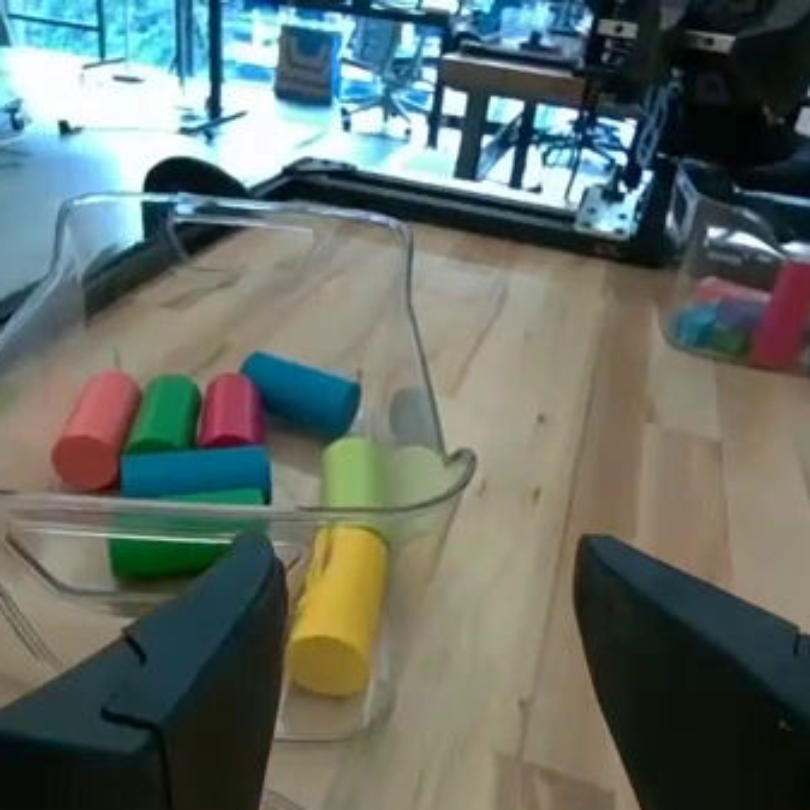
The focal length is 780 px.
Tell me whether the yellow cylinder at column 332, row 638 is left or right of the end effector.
left

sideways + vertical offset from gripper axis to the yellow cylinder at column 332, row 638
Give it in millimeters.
left by 19; down by 98

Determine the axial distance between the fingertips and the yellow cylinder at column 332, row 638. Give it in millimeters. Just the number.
129

